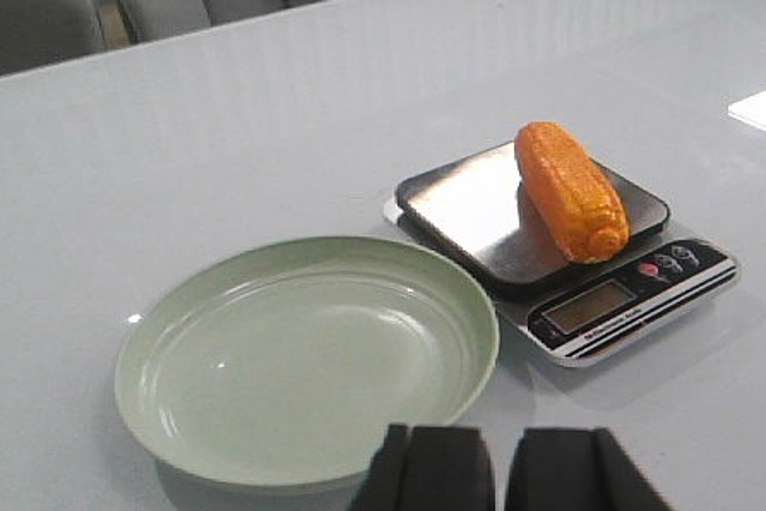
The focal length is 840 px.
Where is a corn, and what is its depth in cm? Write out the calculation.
Location: (581, 211)
Edges: (538, 208), (602, 172)
Size in pixels = √((602 − 538)² + (208 − 172)²) = 73 px
Physical size ≈ 4.3 cm
Distance = focal length × physical size ÷ size in pixels = 840 × 4.3 ÷ 73 = 49.5 cm
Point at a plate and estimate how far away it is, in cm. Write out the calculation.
Location: (266, 378)
Edges: (117, 364), (494, 364)
Size in pixels = 494 − 117 = 377 px
Physical size ≈ 19.4 cm
Distance = focal length × physical size ÷ size in pixels = 840 × 19.4 ÷ 377 = 43.2 cm
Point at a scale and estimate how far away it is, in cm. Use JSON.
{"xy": [468, 208], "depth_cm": 53.3}
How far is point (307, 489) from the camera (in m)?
0.372
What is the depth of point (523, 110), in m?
0.731
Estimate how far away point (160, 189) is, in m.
0.628
